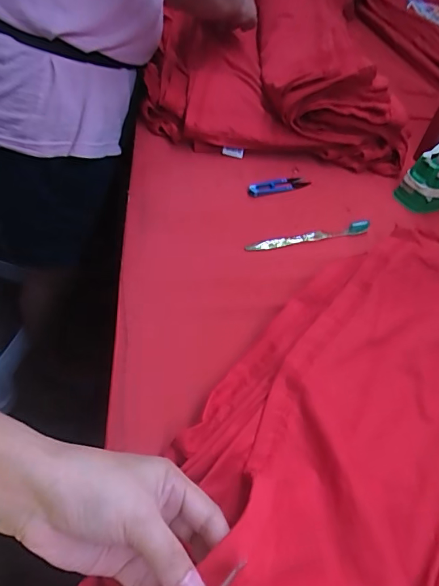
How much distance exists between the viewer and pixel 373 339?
0.441m

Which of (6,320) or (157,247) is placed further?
(6,320)

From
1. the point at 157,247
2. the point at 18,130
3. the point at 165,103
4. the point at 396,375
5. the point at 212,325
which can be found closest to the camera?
the point at 396,375

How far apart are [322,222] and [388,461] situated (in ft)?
1.099

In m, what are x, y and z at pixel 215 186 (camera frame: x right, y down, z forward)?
(-0.006, -0.159, 0.635)

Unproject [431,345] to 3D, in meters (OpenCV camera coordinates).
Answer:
(0.221, 0.055, 0.443)

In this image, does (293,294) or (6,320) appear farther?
(6,320)

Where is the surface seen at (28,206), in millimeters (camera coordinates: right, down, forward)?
(-327, -147, 729)

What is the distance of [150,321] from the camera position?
0.470 meters

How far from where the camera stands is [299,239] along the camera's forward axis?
0.574 meters

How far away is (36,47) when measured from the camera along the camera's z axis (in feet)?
1.796

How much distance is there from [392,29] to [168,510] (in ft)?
3.831

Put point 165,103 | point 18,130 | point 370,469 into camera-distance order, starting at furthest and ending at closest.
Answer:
1. point 165,103
2. point 18,130
3. point 370,469

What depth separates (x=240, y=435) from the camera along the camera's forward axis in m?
0.363

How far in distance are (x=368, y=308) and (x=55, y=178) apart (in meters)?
0.500

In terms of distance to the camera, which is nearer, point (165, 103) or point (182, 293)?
point (182, 293)

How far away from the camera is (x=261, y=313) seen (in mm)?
484

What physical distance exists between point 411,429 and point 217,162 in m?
0.472

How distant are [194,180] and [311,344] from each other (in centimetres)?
33.5

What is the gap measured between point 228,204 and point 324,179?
0.563ft

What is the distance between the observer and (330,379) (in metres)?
0.405

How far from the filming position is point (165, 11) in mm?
795

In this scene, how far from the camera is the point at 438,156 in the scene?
2.043 feet
